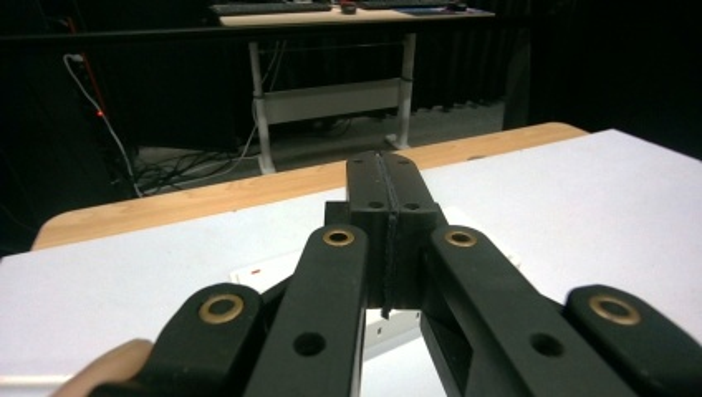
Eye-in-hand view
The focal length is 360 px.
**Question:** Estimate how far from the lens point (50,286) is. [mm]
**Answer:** Roughly 294 mm

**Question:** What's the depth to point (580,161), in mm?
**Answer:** Roughly 494 mm

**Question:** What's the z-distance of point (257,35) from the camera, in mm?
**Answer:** Roughly 1064 mm

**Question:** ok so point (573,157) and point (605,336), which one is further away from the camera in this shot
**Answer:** Point (573,157)

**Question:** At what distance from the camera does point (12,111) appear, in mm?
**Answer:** Roughly 1110 mm

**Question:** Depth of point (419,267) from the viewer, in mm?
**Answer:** Roughly 88 mm

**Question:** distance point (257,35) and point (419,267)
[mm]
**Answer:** Roughly 1137 mm

